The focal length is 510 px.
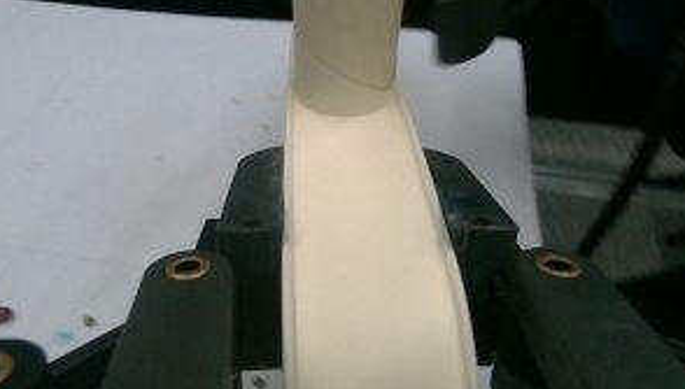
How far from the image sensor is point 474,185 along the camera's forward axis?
0.317ft

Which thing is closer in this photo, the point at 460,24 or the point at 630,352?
the point at 630,352

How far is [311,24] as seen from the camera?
0.10 m

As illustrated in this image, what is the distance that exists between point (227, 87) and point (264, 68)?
0.04m

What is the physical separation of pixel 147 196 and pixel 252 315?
24.2cm

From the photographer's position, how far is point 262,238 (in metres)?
0.08

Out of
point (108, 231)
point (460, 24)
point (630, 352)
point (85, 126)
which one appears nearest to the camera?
point (630, 352)

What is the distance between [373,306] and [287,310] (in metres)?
0.01

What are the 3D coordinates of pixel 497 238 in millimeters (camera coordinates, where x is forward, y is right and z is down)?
(81, 25, 7)

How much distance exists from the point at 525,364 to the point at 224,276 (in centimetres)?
4.6

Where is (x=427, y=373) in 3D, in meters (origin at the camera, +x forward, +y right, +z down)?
(0.068, 0.012, 0.025)

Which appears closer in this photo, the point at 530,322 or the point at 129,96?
the point at 530,322

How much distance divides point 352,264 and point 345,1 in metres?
0.05

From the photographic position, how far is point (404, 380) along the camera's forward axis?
0.07 m

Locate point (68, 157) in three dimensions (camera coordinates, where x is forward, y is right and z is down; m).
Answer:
(0.325, -0.180, -0.024)

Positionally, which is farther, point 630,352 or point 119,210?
point 119,210

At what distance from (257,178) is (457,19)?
2.48 inches

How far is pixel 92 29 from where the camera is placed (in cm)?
45.2

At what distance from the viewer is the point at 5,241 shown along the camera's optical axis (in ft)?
0.89

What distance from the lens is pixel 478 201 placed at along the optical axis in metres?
0.09

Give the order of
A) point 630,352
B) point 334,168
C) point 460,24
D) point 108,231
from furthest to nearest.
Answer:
point 108,231 → point 460,24 → point 334,168 → point 630,352

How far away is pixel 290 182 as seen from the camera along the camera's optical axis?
9.2 centimetres

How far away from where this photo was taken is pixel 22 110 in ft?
1.19
